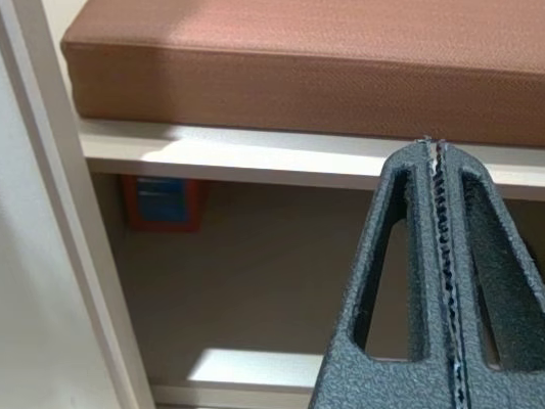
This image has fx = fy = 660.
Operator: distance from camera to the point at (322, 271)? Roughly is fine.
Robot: 97cm
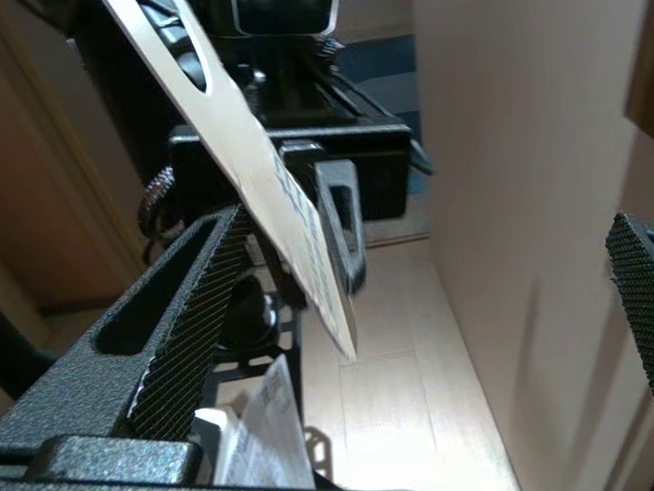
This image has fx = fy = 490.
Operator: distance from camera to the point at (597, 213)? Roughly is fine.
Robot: 41cm
